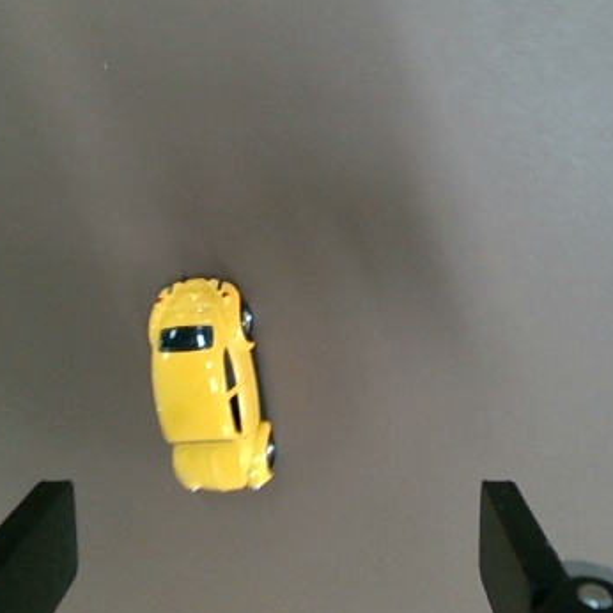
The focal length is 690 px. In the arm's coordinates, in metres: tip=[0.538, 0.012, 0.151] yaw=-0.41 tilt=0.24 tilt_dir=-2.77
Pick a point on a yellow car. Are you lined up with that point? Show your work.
Yellow car: at (204, 376)
Going straight down, the gripper lands at: (358, 281)
Gap right in the image: about -0.065 m
Gap up in the image: about -0.035 m
Image right, in the arm's axes = (cos(yaw), sin(yaw)) = (cos(-0.41), sin(-0.41)) = (0.917, -0.399)
Image up, in the arm's axes = (-sin(yaw), cos(yaw)) = (0.399, 0.917)
Move = gap right * image right + gap up * image up = -0.065 * (0.917, -0.399) + (-0.035) * (0.399, 0.917) = (-0.074, -0.006) m
Target = tip + move = (0.538, 0.012) + (-0.074, -0.006) = (0.464, 0.006) m
Length of the move = sqrt((-0.074)^2 + (-0.006)^2) = 0.074 m
Lined up (within 0.02 m)? 0.074 >= 0.02, so no
